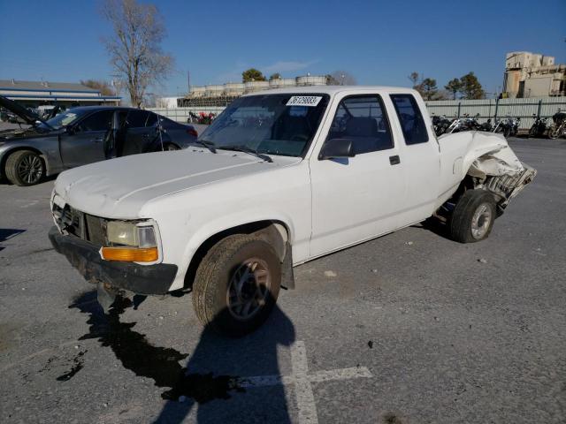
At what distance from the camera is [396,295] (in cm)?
386

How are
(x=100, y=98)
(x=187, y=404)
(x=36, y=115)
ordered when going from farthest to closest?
(x=100, y=98), (x=36, y=115), (x=187, y=404)

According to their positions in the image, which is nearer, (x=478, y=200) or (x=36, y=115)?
(x=478, y=200)

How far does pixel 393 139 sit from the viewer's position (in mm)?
4152

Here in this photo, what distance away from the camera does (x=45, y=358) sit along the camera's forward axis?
293cm

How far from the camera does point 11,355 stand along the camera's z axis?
116 inches

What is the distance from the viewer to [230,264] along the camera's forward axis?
9.59 feet

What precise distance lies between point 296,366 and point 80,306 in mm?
2033

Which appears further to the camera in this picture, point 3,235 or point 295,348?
point 3,235

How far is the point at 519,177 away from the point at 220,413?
4990mm

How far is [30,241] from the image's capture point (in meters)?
5.34

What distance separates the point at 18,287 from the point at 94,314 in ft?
3.56

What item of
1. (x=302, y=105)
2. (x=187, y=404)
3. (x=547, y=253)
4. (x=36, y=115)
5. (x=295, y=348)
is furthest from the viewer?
(x=36, y=115)

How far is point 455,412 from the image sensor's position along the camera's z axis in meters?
2.38

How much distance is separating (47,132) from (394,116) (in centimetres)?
750

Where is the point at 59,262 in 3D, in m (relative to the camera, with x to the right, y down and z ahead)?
(-2.44, 0.55, 4.63)

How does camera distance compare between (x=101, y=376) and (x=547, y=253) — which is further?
(x=547, y=253)

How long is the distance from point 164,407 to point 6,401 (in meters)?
0.95

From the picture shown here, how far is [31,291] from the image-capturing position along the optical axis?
155 inches

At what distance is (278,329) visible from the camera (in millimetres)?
3299

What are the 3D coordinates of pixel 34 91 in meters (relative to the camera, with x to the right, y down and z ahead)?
(-34.61, -16.78, 59.00)

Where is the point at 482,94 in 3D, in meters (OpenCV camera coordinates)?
(27.84, -16.36, 59.25)

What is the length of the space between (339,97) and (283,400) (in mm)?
2549
